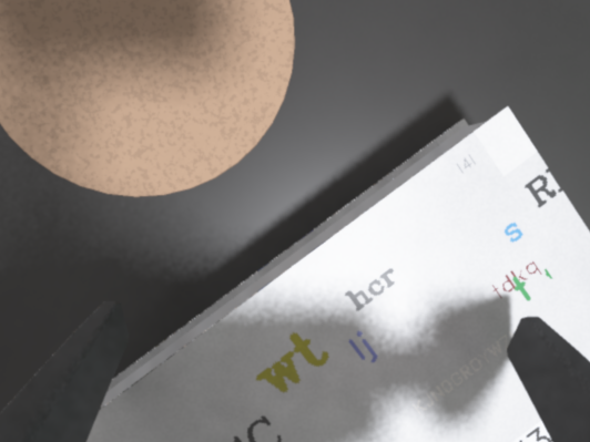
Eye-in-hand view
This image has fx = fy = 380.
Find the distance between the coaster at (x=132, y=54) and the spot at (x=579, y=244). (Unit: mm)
130 millimetres
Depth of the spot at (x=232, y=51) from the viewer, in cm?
10.5 centimetres
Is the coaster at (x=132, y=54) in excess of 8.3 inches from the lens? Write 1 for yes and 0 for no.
0
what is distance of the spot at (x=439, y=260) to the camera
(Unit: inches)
3.9 inches
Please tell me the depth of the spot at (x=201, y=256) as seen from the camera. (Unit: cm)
11.5 centimetres
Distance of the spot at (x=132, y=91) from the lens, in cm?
10.3 centimetres
